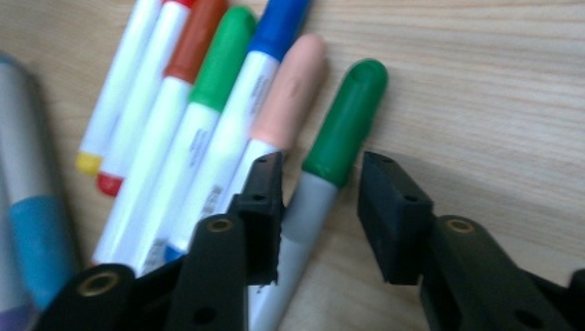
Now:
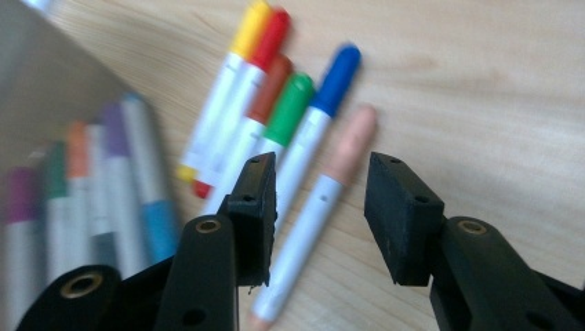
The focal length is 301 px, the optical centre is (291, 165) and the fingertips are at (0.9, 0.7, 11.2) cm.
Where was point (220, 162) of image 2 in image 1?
[131, 142]
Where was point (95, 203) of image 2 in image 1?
out of view
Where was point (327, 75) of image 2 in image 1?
[269, 1]
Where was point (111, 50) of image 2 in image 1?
out of view
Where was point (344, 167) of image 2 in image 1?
[281, 126]
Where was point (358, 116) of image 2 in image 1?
[299, 51]
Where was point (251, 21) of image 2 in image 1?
out of view
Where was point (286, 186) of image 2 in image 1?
[218, 164]
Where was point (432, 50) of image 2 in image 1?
out of view
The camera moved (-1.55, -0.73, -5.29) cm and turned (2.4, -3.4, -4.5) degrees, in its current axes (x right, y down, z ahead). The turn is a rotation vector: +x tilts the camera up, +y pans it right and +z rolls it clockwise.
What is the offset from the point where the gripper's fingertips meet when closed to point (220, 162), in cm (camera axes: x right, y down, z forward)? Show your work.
Match in image 1: (131, 142)
Lens distortion: small
Without the rotation = (131, 142) rotated by (-2.4, 3.4, 4.5) degrees = (155, 144)
Disparity in x = 155 - 220 = -65 px
Pixels from centre = 155 - 291 = -136 px
Depth = (focal length * move right - pixels from centre * move ahead) / disparity = (301 * (-1.55) - (-136) * (-5.29)) / (-65) = (-466.55 - 719.44) / (-65) = -1185.99 / (-65) = 18.2 cm
Right of the camera = (x - centre x) * depth / focal length = (220 - 291) * 18.2 / 301 = -4.3 cm
Down from the camera = (y - centre y) * depth / focal length = (162 - 165) * 18.2 / 301 = -0.2 cm
From the fingertips = (right, down, depth) - fingertips = (-4.3, -0.2, 18.2) - (0.9, 0.7, 11.2) = (-5.2, -0.9, 7.0) cm
Would the fingertips close on that exact spot? no
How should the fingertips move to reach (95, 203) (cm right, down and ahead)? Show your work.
Match in image 1: out of view, so can't triangulate
Depth by eye ~ 19.6 cm
Right of the camera = (x - centre x) * depth / focal length = (95 - 291) * 19.6 / 301 = -12.8 cm
Down from the camera = (y - centre y) * depth / focal length = (203 - 165) * 19.6 / 301 = 2.5 cm
From the fingertips = (right, down, depth) - fingertips = (-12.8, 2.5, 19.6) - (0.9, 0.7, 11.2) = (-13.7, 1.8, 8.4) cm
Would the fingertips close on that exact spot? no
